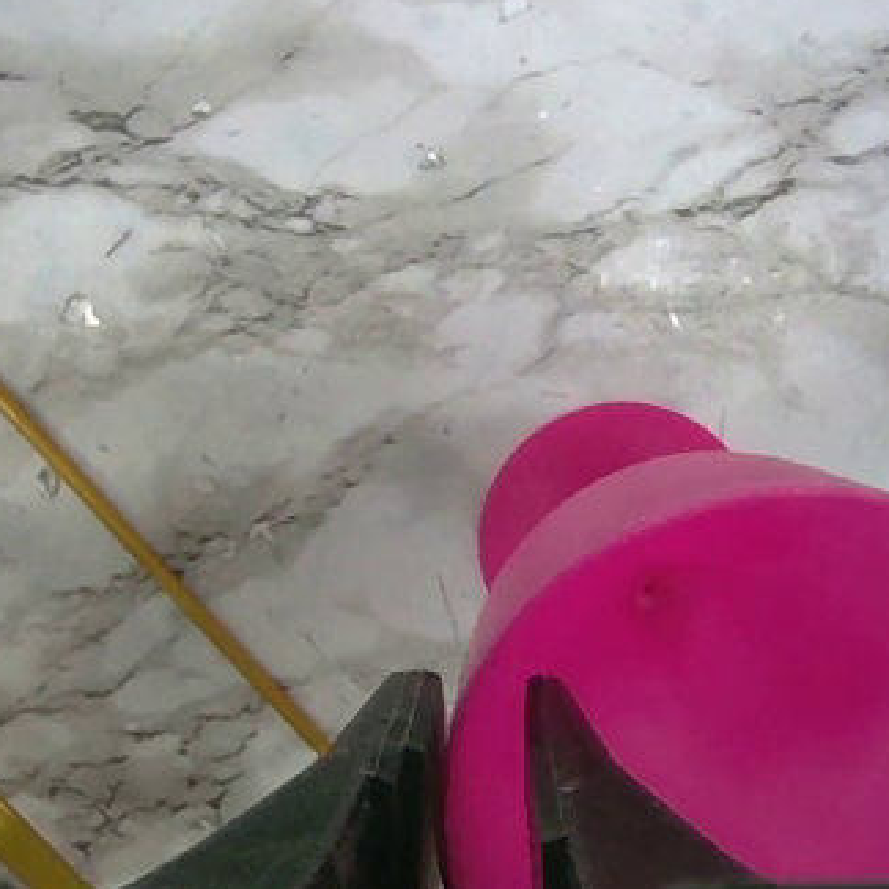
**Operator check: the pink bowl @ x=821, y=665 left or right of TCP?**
Right

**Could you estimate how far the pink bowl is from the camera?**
13.8 cm

